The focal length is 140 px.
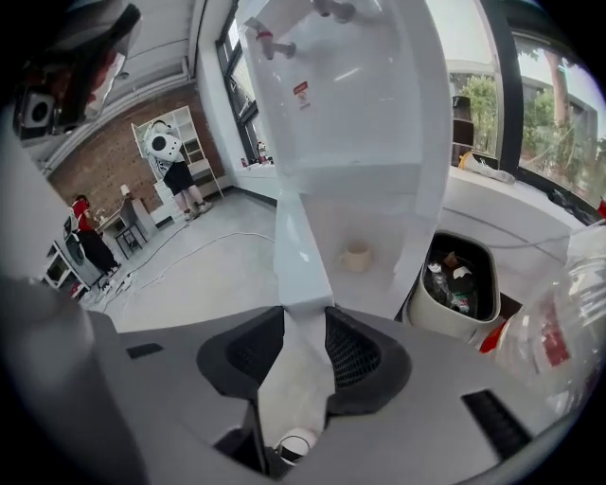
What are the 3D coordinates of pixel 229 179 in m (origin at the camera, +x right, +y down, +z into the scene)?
(-1.497, -1.177, 2.556)

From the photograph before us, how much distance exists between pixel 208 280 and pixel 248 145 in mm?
2088

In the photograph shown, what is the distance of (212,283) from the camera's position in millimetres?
697

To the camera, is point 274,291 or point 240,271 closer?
point 274,291

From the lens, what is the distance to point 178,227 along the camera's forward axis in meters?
1.720

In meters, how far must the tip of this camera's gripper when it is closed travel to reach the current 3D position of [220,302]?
0.668

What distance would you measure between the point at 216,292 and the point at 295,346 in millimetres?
510

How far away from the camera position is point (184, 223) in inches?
71.60

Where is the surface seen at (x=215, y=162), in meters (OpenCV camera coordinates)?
(-1.783, -1.520, 2.403)

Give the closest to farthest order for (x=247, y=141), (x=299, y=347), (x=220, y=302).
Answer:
(x=299, y=347) < (x=220, y=302) < (x=247, y=141)

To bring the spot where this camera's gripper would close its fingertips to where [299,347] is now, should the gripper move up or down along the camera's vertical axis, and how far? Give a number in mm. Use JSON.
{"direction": "down", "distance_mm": 262}

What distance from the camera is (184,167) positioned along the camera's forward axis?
5.508 ft

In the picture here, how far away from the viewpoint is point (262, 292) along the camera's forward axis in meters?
0.599

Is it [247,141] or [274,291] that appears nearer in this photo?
[274,291]

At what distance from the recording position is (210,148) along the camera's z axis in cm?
223.2

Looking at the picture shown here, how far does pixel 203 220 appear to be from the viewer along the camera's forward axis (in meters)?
1.635

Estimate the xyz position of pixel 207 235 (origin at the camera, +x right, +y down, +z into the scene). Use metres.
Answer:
(-0.913, -0.031, 1.205)

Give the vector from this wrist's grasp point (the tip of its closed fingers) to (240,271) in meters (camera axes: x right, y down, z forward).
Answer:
(-0.340, 0.125, 0.628)

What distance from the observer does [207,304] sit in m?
0.587

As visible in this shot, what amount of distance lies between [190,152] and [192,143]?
18.4 centimetres

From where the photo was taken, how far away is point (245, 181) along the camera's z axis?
67.48 inches

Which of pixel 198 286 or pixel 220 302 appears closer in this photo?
pixel 220 302

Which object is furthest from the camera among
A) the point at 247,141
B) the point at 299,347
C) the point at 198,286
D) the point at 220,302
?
the point at 247,141

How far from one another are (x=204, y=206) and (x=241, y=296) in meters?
2.030

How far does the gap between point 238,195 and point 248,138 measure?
0.907 meters

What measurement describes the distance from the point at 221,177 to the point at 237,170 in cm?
104.6
